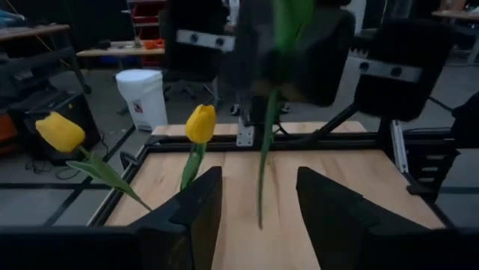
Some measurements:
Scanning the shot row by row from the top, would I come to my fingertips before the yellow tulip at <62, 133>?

No.

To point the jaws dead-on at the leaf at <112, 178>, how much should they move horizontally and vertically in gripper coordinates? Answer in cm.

left: 18.1, down: 10.6

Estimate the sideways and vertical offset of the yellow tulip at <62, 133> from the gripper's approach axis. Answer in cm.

left: 21.4, down: 3.5

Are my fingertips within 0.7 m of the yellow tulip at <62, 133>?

Yes.

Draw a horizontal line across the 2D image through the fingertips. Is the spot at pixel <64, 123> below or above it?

Above.

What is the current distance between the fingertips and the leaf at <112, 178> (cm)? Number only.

27.9

